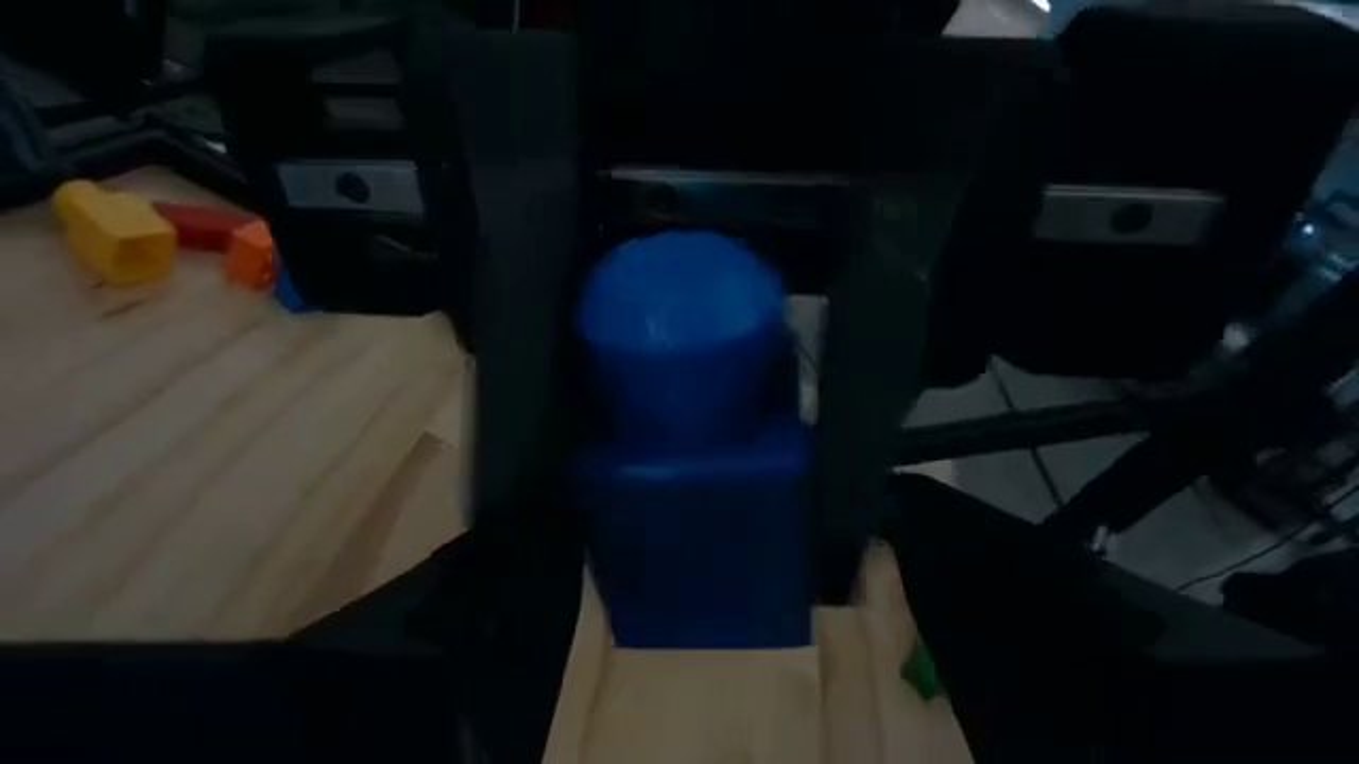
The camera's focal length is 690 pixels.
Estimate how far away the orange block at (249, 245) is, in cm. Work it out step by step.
Actual size: about 3.8 cm
Edge pixels: (249, 223), (249, 287)
Apparent size = 287 - 223 = 64 px
Depth = focal length * actual size / apparent size = 690 * 3.8 / 64 = 41.0 cm
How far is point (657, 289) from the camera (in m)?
0.079
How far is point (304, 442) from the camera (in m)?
0.357
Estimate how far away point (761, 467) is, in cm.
8.1
